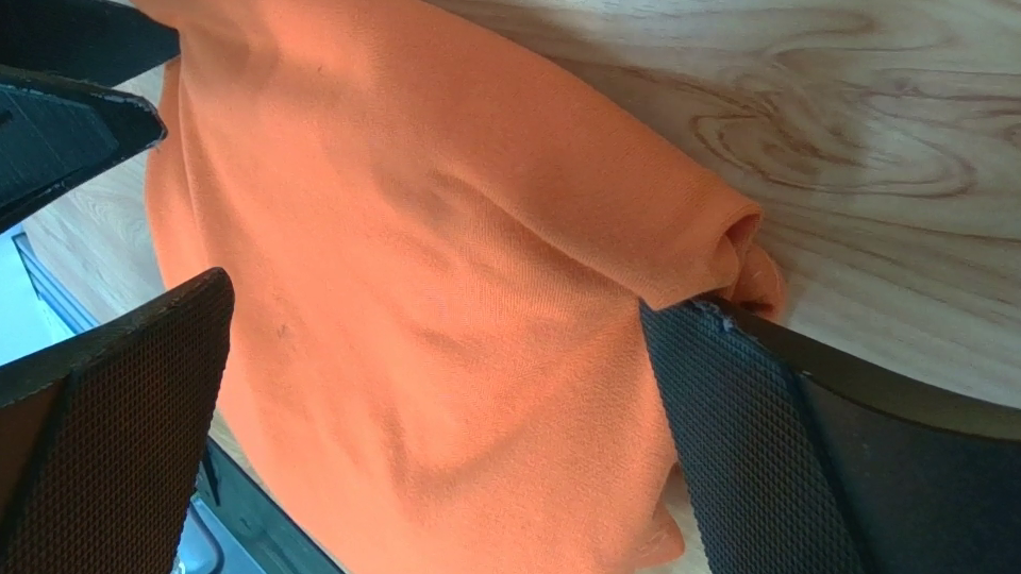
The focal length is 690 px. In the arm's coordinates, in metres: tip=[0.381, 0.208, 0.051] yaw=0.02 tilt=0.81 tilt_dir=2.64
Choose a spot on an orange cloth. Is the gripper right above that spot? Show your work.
Orange cloth: at (440, 212)
Going straight down, the gripper lands at: (471, 255)
Error right in the image ~ -0.009 m
Error up in the image ~ 0.007 m
Image right, in the arm's axes = (cos(yaw), sin(yaw)) = (cos(0.02), sin(0.02)) = (1.000, 0.020)
Image up, in the arm's axes = (-sin(yaw), cos(yaw)) = (-0.020, 1.000)
Move = error right * image right + error up * image up = -0.009 * (1.000, 0.020) + 0.007 * (-0.020, 1.000) = (-0.009, 0.007) m
New position = tip + move = (0.381, 0.208) + (-0.009, 0.007) = (0.372, 0.215) m
Length of the move = sqrt((-0.009)**2 + 0.007**2) = 0.011 m
Lined up (within 0.02 m)? 0.011 < 0.02, so yes
